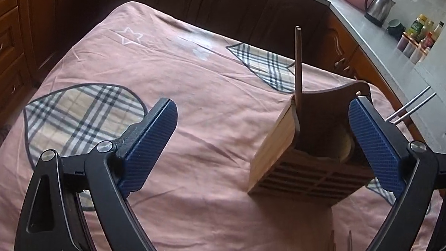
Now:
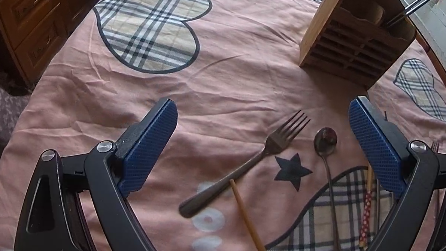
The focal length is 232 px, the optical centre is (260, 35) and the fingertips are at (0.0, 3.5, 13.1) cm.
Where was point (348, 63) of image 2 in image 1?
[307, 191]
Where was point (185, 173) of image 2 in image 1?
out of view
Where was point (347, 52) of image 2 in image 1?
[305, 184]
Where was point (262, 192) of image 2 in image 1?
out of view
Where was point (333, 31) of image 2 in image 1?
[286, 170]
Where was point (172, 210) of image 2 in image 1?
out of view
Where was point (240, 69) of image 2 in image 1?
[172, 207]
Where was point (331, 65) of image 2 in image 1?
[286, 193]
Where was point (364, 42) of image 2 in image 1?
[325, 176]
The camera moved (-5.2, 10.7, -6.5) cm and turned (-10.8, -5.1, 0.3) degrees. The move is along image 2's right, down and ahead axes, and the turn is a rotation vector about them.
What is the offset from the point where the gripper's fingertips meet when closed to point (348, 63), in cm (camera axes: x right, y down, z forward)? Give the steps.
Same point in image 1: (307, 191)
Lens distortion: too large to triangulate
Estimated depth ≈ 33.3 cm
Right of the camera ≈ 13.4 cm
Down from the camera ≈ 4.3 cm
From the fingertips = (right, down, depth) − fingertips = (13.4, 4.3, 33.3) − (0.0, 3.5, 13.1) = (13.4, 0.8, 20.2) cm
Between the fingers? no
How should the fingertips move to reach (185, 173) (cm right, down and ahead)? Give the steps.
Same point in image 1: out of view, so can't triangulate
Estimated depth ≈ 17.4 cm
Right of the camera ≈ -6.8 cm
Down from the camera ≈ 12.5 cm
From the fingertips = (right, down, depth) − fingertips = (-6.8, 12.5, 17.4) − (0.0, 3.5, 13.1) = (-6.8, 9.0, 4.3) cm
Between the fingers? no
